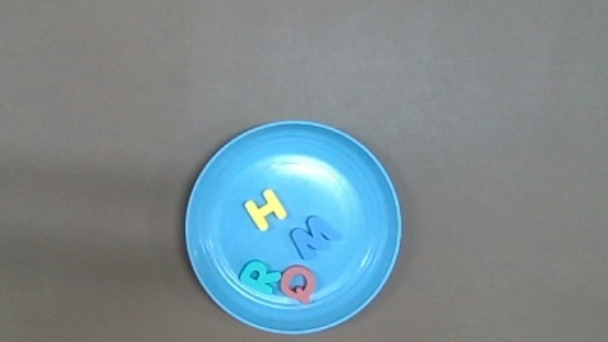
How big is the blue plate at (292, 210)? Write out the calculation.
Real span: about 19.7 cm
Edges: (186, 228), (400, 228)
Apparent span = 400 - 186 = 214 px
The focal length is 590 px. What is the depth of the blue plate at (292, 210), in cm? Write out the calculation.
Depth = focal length * real span / apparent span = 590 * 19.7 / 214 = 54.3 cm
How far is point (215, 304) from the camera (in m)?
0.56
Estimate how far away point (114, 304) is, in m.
0.56
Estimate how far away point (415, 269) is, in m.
0.57
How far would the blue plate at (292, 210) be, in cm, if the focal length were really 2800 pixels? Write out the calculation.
Depth = focal length * real span / apparent span = 2800 * 19.7 / 214 = 257.8 cm
